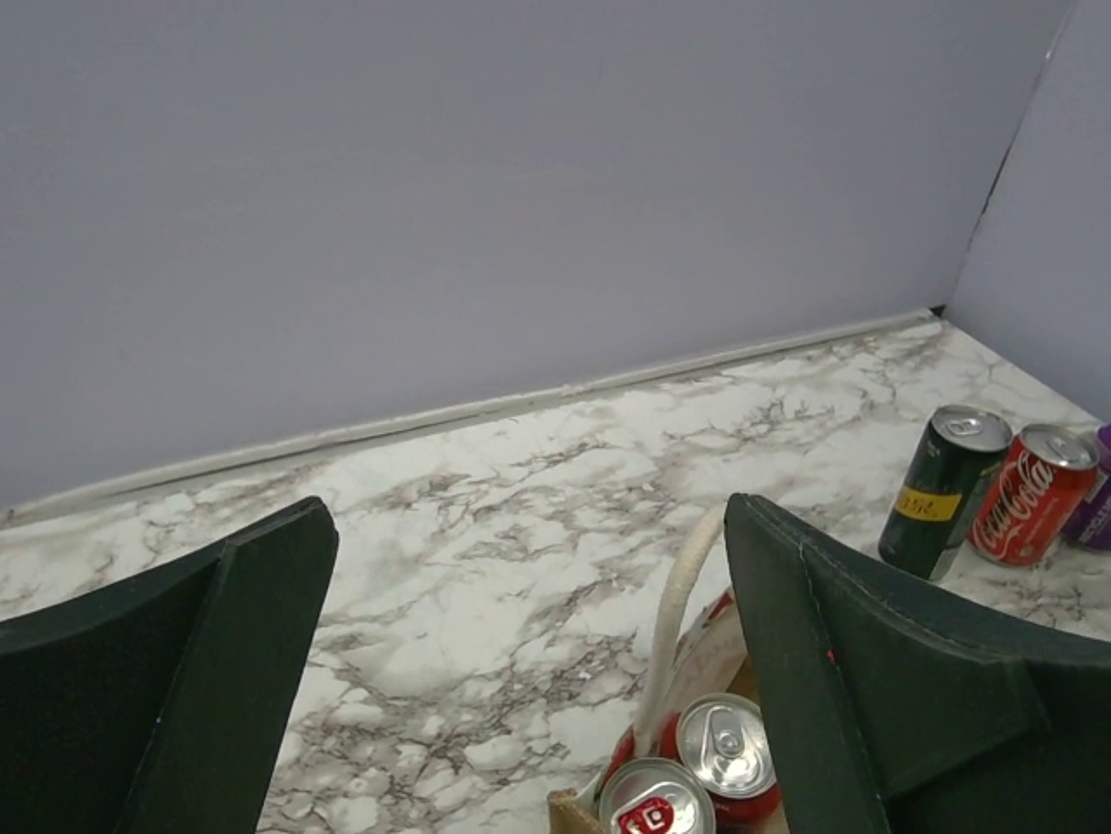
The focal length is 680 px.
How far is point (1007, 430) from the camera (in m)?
0.490
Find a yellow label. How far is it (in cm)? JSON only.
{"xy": [915, 504], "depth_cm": 52.4}
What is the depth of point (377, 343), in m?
0.666
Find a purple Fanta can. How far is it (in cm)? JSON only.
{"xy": [1078, 525], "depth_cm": 58.2}
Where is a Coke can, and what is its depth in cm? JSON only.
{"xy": [650, 798], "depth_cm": 30.4}
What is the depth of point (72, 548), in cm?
58.2
